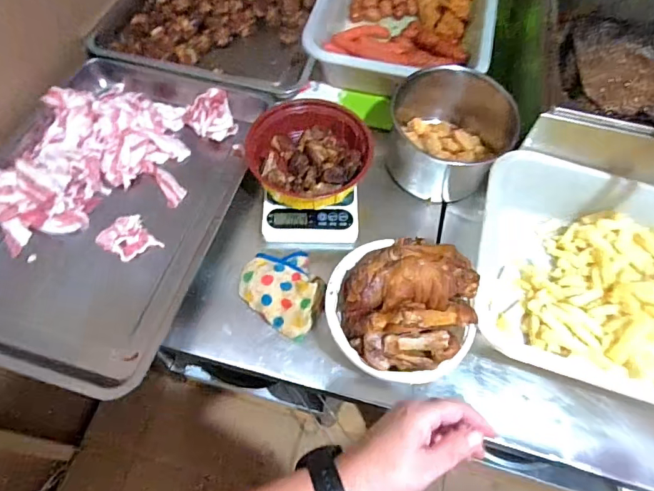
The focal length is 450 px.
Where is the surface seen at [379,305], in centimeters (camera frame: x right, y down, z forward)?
(5.6, 6.4, 48.6)

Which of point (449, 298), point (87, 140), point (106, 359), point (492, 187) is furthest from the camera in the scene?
point (87, 140)

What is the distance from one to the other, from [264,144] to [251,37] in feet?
0.988

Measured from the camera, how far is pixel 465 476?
1203 mm

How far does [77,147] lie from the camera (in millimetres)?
660

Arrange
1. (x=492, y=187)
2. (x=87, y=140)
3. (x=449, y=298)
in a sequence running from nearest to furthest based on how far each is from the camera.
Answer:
(x=449, y=298) → (x=492, y=187) → (x=87, y=140)

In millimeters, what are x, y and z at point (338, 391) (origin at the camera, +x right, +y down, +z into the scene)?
(14, 174, 547)

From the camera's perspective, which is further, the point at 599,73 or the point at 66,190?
the point at 599,73

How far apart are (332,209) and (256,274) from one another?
14.7cm

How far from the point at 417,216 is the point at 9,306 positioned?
56.7 cm

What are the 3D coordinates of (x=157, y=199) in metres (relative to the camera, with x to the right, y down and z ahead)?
(-0.244, -0.066, 0.651)

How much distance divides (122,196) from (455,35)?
0.639 metres

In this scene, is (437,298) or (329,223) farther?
(329,223)

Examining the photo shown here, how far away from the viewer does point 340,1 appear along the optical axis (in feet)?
2.827

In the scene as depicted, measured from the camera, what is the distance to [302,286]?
56.2cm

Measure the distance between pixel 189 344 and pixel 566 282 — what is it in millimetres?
485

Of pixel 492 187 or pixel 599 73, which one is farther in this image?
pixel 599 73

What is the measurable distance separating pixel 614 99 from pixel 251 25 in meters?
0.617

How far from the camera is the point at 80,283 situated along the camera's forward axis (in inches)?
23.06

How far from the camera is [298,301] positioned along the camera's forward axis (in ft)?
1.829

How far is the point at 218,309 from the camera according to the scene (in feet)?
1.886

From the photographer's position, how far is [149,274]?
595mm

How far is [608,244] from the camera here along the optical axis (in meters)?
0.604
